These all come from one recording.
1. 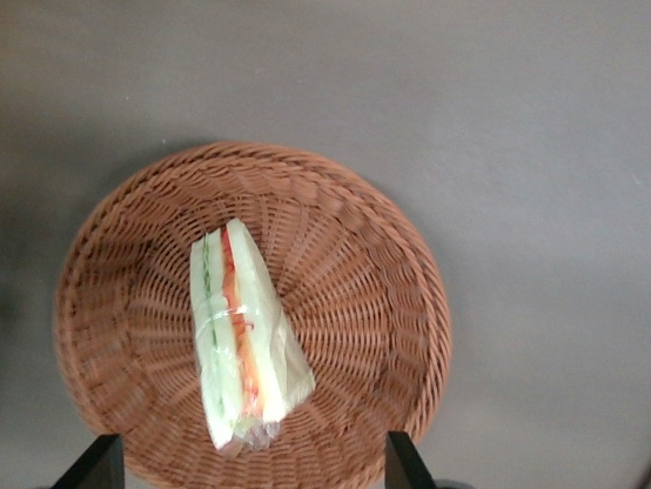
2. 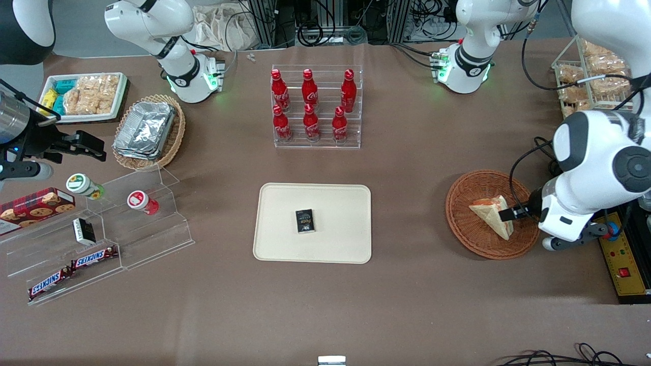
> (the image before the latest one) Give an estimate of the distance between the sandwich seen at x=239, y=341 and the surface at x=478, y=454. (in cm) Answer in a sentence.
I'd say 26.0 cm.
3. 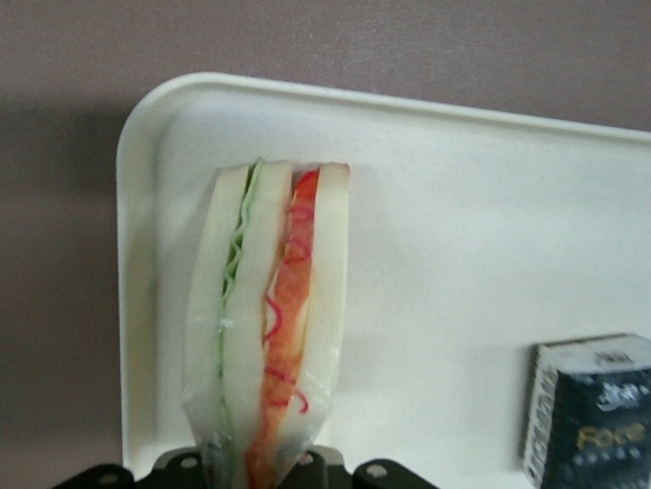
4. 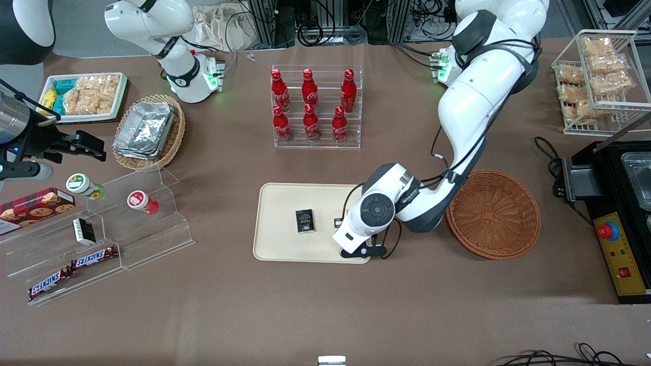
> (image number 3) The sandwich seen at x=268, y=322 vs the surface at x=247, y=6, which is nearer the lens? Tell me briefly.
The sandwich seen at x=268, y=322.
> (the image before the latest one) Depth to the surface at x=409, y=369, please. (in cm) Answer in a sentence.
It's roughly 21.4 cm from the lens.
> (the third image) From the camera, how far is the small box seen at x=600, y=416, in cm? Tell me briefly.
18.5 cm.
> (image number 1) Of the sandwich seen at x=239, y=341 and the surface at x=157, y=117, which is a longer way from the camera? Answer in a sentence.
The surface at x=157, y=117 lies farther out.
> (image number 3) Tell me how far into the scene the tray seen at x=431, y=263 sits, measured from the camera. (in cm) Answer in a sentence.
It's about 20.0 cm away.
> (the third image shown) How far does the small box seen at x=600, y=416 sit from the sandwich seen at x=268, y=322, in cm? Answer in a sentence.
The distance is about 15.1 cm.
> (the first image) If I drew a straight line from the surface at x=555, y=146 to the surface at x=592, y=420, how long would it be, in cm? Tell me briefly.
Around 24.0 cm, point to point.
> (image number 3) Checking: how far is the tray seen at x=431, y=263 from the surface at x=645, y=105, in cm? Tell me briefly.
Close to 10.9 cm.
